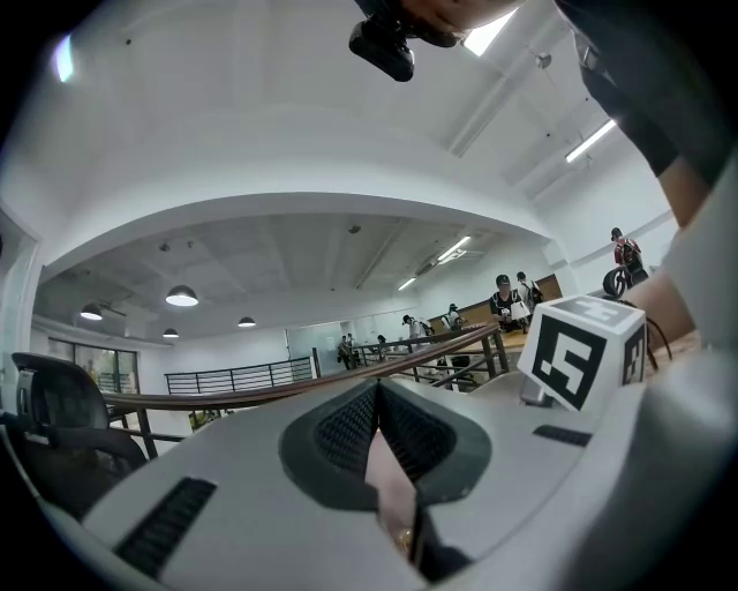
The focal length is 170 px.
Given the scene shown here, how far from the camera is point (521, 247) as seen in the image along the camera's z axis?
355.9 cm

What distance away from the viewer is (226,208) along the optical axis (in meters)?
0.913

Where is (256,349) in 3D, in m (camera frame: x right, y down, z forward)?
(-3.903, 1.853, 5.139)

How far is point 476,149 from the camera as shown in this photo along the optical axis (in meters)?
2.067

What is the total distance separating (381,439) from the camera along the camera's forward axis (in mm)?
540

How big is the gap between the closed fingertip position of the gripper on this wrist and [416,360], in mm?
954

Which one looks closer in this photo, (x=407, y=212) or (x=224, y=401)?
(x=224, y=401)

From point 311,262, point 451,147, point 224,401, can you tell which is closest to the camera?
point 224,401

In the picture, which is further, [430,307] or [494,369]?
[430,307]

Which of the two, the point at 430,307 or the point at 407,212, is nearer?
the point at 407,212

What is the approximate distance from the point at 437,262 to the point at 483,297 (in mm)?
1743

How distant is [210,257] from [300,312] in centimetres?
319.4

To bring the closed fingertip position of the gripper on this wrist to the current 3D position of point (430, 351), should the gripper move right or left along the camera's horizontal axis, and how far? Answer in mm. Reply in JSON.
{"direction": "right", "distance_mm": 356}

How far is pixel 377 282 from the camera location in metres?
6.336

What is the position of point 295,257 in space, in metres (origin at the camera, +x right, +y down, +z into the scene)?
(-1.847, -0.891, 3.989)

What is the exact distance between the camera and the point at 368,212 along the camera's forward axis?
1.378 m

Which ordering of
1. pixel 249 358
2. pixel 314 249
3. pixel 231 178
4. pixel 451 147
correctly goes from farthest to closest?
pixel 249 358 → pixel 314 249 → pixel 451 147 → pixel 231 178

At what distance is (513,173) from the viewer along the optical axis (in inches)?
96.23

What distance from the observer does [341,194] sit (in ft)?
3.729

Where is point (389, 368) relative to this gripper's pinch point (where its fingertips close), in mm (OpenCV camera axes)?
(84, 343, 774)

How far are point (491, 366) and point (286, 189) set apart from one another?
2172 mm

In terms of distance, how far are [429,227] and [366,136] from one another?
9.146 ft

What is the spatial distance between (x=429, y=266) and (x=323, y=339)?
14.715ft

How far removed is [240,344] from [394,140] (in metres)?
6.757

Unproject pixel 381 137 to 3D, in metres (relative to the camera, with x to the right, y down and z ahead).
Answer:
(0.104, -1.767, 1.571)

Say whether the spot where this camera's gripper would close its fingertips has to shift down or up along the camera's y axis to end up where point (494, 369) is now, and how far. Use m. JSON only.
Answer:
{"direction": "down", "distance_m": 0.632}

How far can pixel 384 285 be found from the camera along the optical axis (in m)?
6.638
